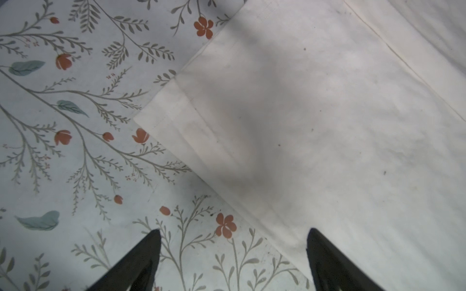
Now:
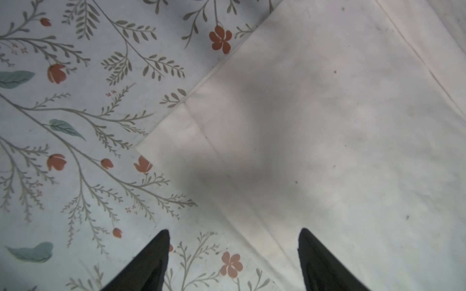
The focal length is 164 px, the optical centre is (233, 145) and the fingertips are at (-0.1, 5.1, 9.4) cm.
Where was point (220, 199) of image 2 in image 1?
[211, 164]
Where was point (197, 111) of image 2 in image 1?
[186, 86]
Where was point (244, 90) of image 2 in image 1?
[227, 67]
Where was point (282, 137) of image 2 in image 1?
[263, 105]
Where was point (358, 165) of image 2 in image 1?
[334, 127]
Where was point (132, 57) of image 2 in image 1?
[129, 45]
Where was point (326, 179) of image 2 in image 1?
[306, 141]
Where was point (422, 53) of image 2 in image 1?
[378, 29]
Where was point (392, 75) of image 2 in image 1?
[355, 49]
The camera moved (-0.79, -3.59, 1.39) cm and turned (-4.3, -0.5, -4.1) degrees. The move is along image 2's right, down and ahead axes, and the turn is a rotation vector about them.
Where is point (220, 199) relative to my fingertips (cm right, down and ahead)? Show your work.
Same point in image 1: (211, 164)
Lens distortion: small
Corrected for the turn = (211, 164) rotated by (4.3, 0.5, 4.1) degrees = (212, 150)
Parallax in y = 150 - 199 = -49 px
Pixels from centre = 150 - 145 = 5 px
Depth = (focal length * move down - pixels from centre * move ahead) / parallax = (164 * (-3.59) - 5 * 1.39) / (-49) = (-588.76 - 6.95) / (-49) = -595.71 / (-49) = 12.2 cm
Right of the camera ≈ -1.0 cm
Down from the camera ≈ 3.7 cm
From the fingertips = (right, down, depth) - fingertips = (-1.0, 3.7, 12.2) - (-0.1, 5.1, 9.4) = (-0.9, -1.4, 2.8) cm
Between the fingers? no
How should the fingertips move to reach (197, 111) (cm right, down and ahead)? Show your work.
Same point in image 1: (186, 86)
Lens distortion: small
Corrected for the turn = (186, 86) rotated by (4.3, 0.5, 4.1) degrees = (191, 69)
Parallax in y = 69 - 111 = -42 px
Pixels from centre = 69 - 145 = -76 px
Depth = (focal length * move down - pixels from centre * move ahead) / parallax = (164 * (-3.59) - (-76) * 1.39) / (-42) = (-588.76 - (-105.64)) / (-42) = -483.12 / (-42) = 11.5 cm
Right of the camera ≈ -2.5 cm
Down from the camera ≈ -2.2 cm
From the fingertips = (right, down, depth) - fingertips = (-2.5, -2.2, 11.5) - (-0.1, 5.1, 9.4) = (-2.4, -7.3, 2.1) cm
Between the fingers? no
